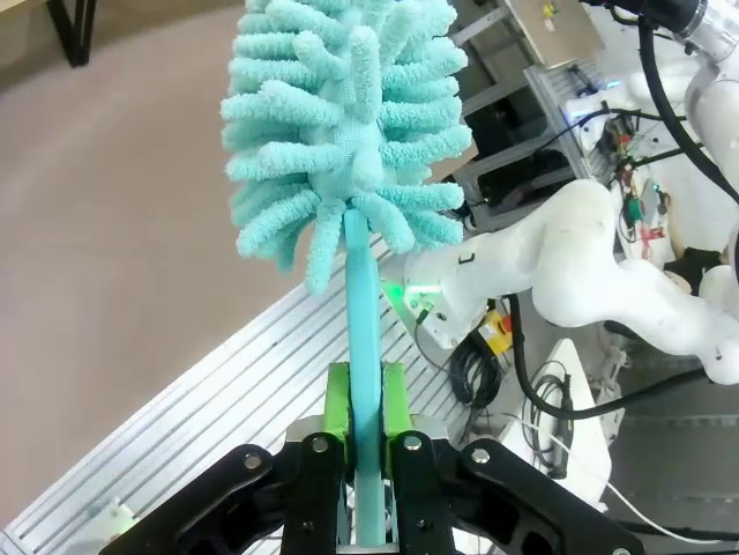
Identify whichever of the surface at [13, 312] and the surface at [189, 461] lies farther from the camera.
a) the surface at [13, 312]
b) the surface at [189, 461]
b)
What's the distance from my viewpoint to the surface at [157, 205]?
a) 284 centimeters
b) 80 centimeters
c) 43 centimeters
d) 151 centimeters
c)
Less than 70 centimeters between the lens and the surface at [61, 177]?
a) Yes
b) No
a)
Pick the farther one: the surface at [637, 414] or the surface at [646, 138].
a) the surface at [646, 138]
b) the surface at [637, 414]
b)
